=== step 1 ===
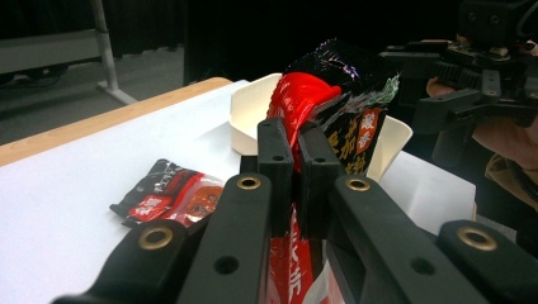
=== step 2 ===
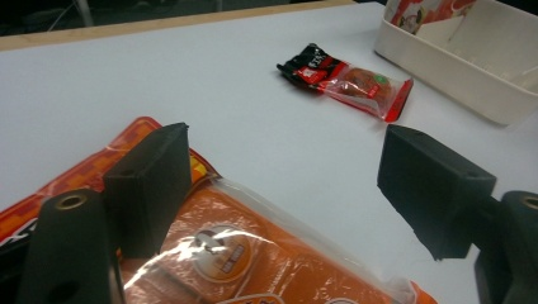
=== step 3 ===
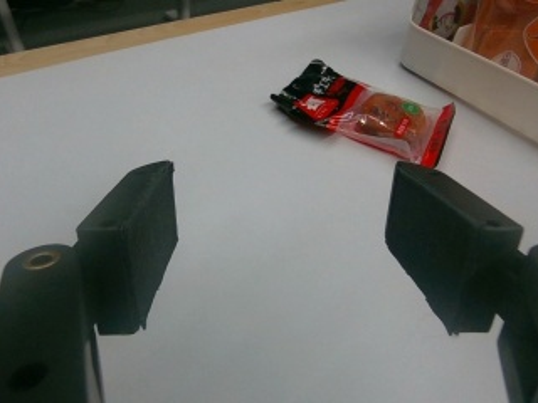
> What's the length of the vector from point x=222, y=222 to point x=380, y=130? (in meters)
about 0.157m
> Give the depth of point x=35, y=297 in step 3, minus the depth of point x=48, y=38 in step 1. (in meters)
-1.329m
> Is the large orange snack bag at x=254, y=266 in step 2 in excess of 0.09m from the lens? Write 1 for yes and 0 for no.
1
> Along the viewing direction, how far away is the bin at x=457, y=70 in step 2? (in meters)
about 0.340m
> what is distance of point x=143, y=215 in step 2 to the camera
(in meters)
about 0.071m
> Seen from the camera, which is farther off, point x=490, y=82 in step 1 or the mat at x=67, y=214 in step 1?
the mat at x=67, y=214 in step 1
